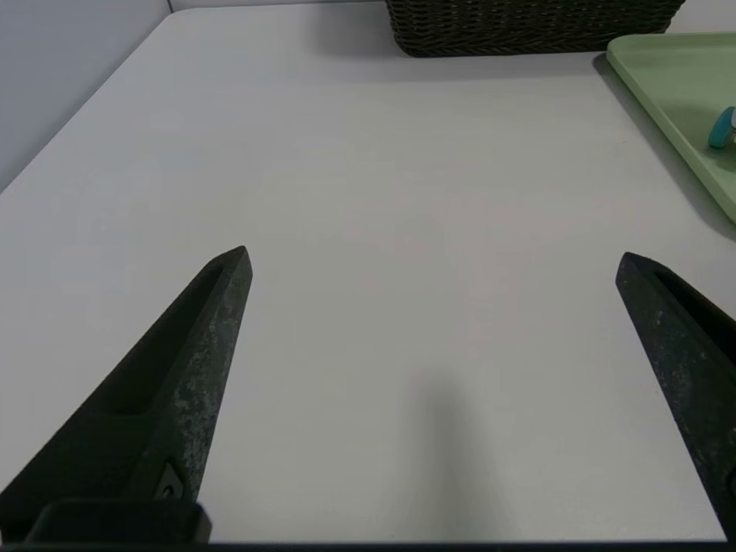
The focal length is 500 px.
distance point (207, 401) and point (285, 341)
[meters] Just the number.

0.126

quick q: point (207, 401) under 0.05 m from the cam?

no

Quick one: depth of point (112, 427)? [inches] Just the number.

2.9

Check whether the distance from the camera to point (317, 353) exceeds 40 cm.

no

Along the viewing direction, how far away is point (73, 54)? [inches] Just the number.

16.0

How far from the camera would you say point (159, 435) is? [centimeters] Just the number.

7.4

